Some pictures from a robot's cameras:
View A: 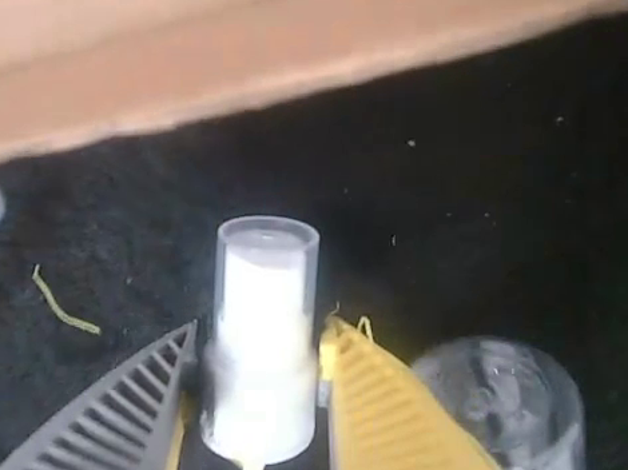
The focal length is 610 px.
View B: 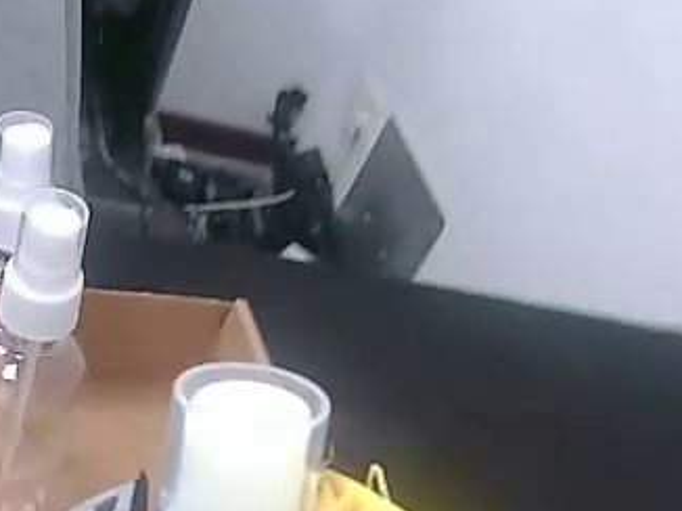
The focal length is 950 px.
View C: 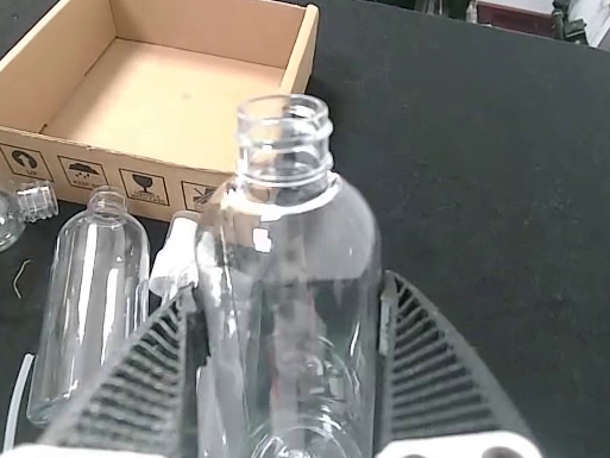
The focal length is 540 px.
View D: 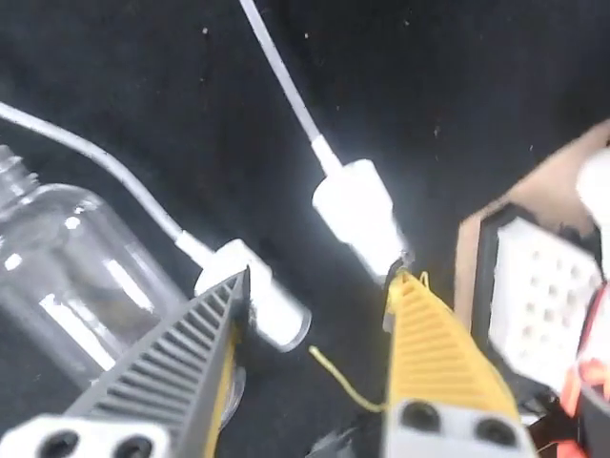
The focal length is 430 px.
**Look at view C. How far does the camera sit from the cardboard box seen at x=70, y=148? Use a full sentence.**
The camera's distance to the cardboard box seen at x=70, y=148 comes out to 26.2cm.

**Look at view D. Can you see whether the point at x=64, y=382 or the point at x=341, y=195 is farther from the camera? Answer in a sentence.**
Seen from the camera, of the point at x=64, y=382 and the point at x=341, y=195 the further one is the point at x=64, y=382.

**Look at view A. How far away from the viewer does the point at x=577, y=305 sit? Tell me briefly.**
The camera is separated from the point at x=577, y=305 by 14.8cm.

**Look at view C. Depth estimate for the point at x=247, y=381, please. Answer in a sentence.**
The distance from the camera to the point at x=247, y=381 is 11.9cm.

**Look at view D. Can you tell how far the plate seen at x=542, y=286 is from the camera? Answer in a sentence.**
The distance between the lens and the plate seen at x=542, y=286 is 17.1cm.

